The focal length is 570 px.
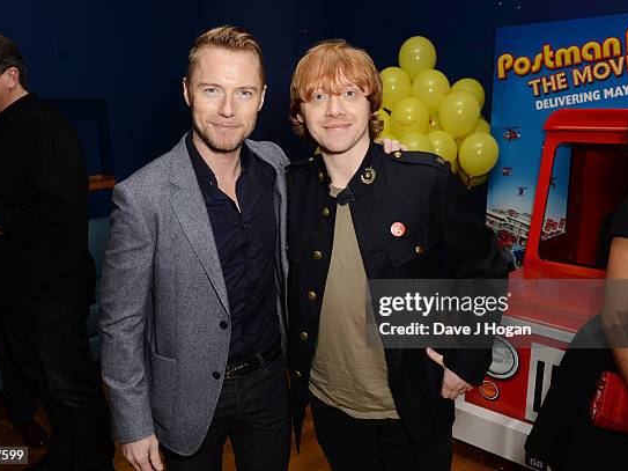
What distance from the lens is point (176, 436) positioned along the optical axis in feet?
4.62

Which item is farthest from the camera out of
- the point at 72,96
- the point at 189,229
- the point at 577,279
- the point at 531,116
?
the point at 72,96

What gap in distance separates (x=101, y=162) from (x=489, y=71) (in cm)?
272

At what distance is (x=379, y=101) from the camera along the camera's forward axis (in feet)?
4.86

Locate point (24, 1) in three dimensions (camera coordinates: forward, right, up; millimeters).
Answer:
(3432, -1745, 1410)

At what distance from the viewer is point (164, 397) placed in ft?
4.59

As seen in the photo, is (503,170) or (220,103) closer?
(220,103)

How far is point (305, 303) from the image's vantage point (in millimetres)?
1436

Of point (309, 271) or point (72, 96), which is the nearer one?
point (309, 271)

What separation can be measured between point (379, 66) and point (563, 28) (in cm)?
120

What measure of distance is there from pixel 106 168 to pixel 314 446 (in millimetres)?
2523

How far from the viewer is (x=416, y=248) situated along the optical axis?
4.59 ft

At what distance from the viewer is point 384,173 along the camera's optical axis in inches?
56.5

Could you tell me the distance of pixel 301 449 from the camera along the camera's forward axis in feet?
8.75

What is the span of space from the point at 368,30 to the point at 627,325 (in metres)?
2.82

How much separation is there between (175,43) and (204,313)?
3431mm

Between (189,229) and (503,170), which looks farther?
(503,170)

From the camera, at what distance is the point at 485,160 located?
2.81 meters

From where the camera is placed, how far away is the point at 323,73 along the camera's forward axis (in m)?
1.39

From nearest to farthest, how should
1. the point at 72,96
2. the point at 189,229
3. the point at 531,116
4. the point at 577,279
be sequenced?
1. the point at 189,229
2. the point at 577,279
3. the point at 531,116
4. the point at 72,96

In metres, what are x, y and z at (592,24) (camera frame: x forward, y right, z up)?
(2.75, 1.32, 1.00)

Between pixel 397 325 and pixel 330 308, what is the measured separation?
17cm

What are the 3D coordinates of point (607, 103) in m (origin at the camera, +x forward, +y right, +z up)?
(2.78, 1.40, 0.63)
